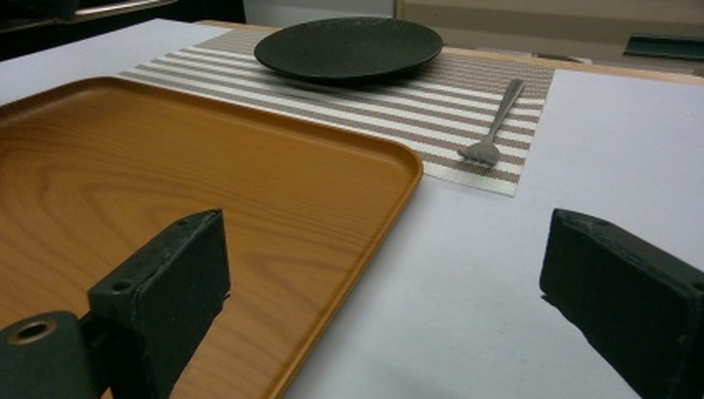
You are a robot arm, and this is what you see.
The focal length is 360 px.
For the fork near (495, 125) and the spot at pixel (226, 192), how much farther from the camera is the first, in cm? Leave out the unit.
5.3
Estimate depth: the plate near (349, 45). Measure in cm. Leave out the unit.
43.4
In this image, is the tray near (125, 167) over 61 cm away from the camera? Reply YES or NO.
NO
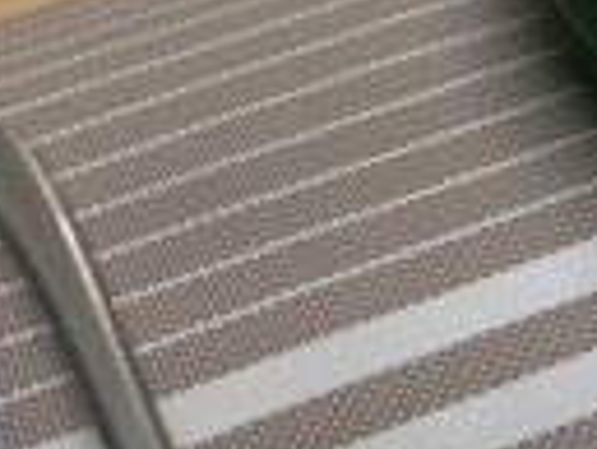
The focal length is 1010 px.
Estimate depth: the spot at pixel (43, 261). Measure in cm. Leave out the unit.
20.1
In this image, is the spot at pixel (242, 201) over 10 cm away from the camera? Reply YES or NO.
YES
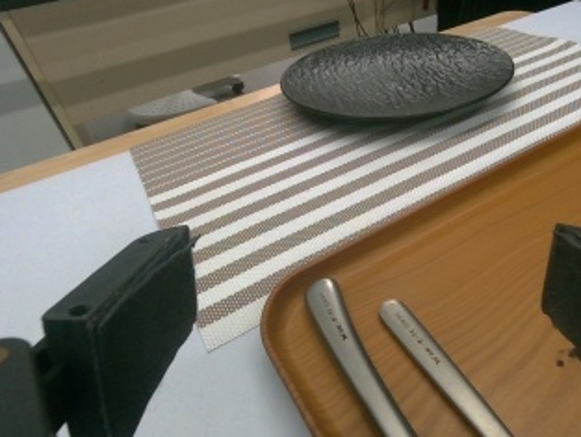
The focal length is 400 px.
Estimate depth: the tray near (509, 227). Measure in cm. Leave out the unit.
20.5
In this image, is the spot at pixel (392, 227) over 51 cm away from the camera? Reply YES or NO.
NO
